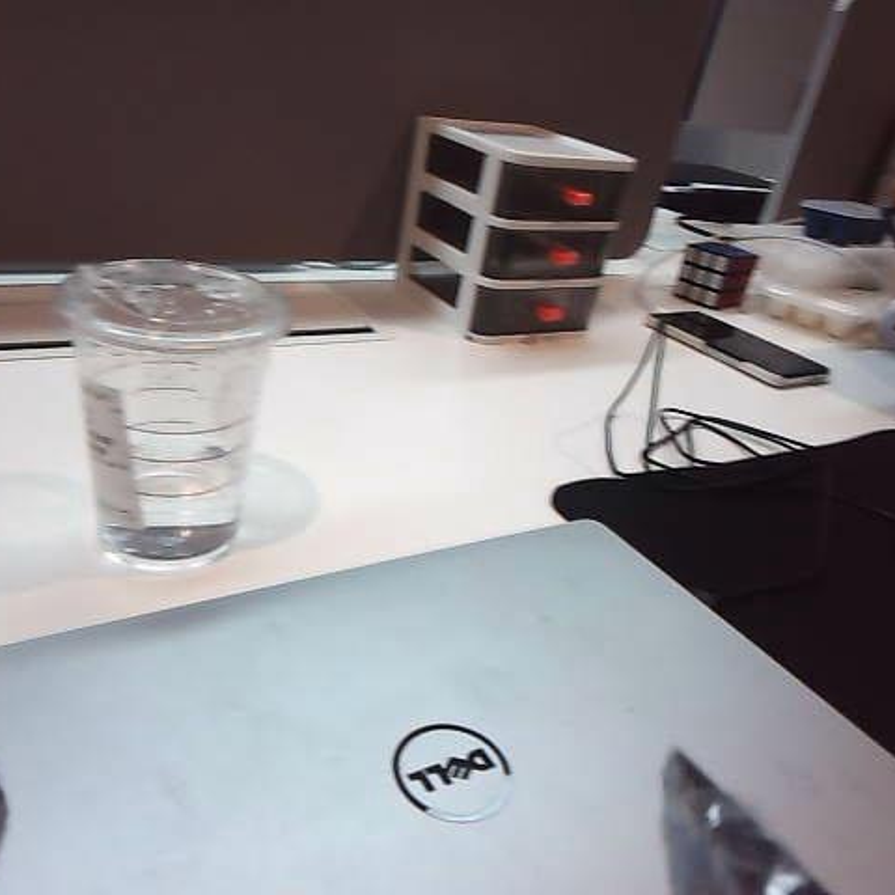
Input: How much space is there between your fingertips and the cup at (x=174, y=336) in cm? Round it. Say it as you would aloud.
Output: Twenty-six centimetres
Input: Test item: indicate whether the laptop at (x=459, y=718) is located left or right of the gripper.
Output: Right
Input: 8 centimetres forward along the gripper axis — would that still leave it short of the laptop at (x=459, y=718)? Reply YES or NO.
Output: YES
